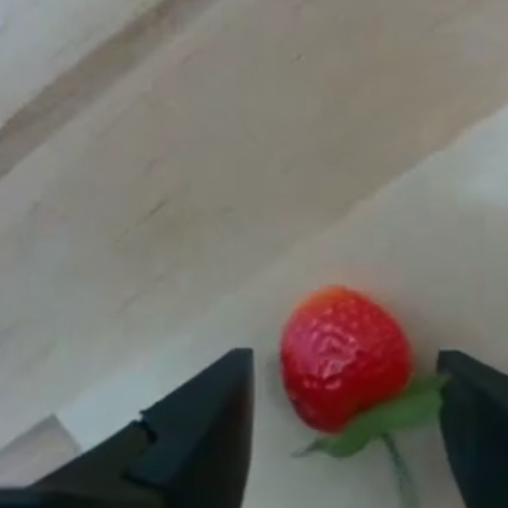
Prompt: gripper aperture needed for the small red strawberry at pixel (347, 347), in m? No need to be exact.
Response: ~0.02 metres

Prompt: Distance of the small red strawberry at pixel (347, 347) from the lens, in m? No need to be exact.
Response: ~0.10 metres

